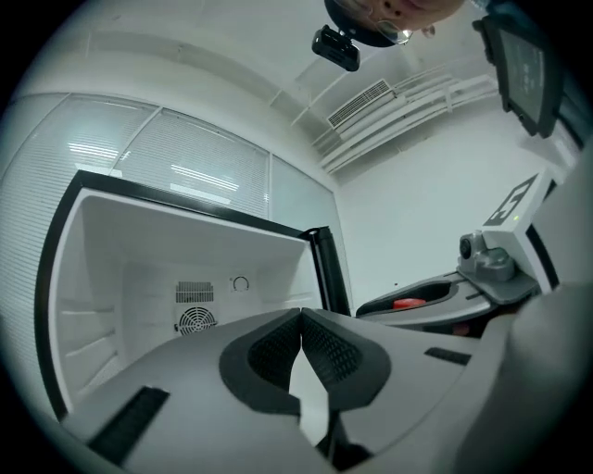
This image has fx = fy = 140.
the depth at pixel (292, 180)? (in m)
1.4 m
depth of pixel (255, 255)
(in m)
0.3 m
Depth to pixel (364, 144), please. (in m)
1.6 m
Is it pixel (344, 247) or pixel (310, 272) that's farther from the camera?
pixel (344, 247)
